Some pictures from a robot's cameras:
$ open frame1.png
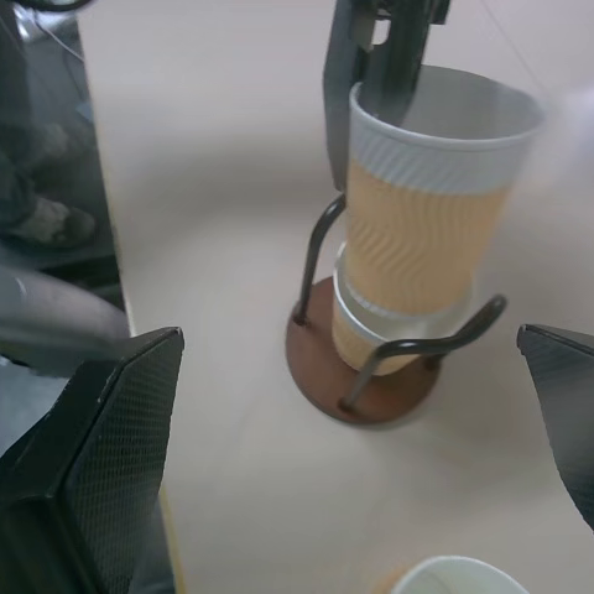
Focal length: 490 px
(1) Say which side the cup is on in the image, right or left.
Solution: Right
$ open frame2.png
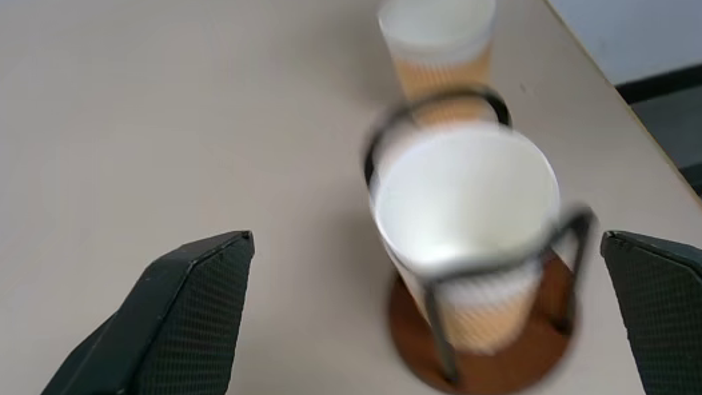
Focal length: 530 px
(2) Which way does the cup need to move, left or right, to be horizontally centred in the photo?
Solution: Left
